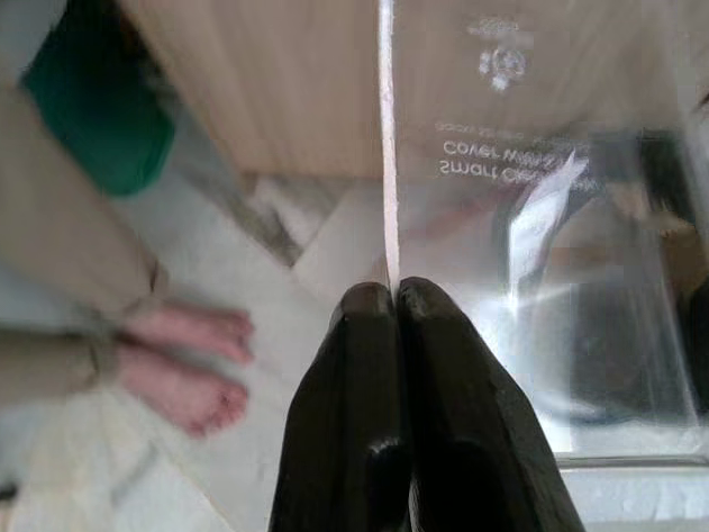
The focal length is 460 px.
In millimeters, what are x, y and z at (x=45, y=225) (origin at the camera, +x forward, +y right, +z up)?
(403, -274, 36)

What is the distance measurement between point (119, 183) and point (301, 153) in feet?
1.308

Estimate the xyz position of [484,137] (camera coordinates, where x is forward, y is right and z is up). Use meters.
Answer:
(0.127, 0.037, 0.036)

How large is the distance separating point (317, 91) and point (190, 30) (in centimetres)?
15.2

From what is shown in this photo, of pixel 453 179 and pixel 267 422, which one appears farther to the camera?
pixel 267 422

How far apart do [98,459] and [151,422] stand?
0.298ft

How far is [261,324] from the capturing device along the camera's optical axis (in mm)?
740

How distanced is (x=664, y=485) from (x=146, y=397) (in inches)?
27.50

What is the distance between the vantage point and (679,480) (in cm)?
10.2

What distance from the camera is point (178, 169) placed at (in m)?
0.882

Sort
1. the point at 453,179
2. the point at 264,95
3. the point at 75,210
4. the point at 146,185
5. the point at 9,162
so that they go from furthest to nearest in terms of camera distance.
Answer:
the point at 146,185 > the point at 264,95 > the point at 75,210 > the point at 9,162 > the point at 453,179

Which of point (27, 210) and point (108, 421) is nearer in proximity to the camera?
point (27, 210)

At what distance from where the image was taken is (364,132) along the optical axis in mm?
618

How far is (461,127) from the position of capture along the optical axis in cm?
12.8

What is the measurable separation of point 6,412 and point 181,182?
0.471 m

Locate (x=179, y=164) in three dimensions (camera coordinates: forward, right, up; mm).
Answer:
(885, -342, 198)

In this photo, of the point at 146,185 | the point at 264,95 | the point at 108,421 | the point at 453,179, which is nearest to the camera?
the point at 453,179

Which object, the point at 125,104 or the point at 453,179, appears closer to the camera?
the point at 453,179

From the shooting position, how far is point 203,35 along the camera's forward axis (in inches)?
18.72

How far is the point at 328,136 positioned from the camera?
637mm

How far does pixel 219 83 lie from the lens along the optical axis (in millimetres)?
552

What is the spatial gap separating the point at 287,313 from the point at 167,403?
21.9 cm

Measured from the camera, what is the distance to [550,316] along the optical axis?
119 mm
